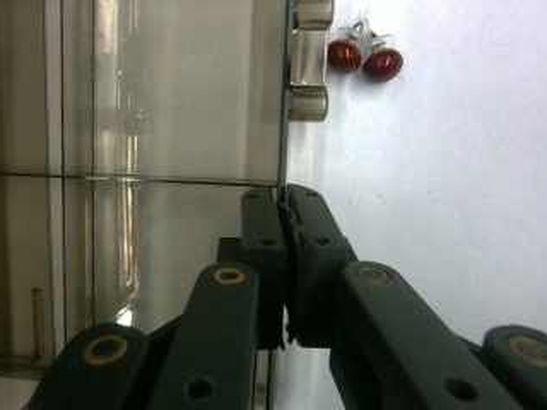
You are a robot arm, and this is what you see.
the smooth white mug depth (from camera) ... not in view
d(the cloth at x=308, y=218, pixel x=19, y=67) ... not in view
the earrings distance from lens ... 11.5 cm
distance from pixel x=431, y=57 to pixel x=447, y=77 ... 0.8 cm
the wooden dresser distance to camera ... no wooden dresser visible
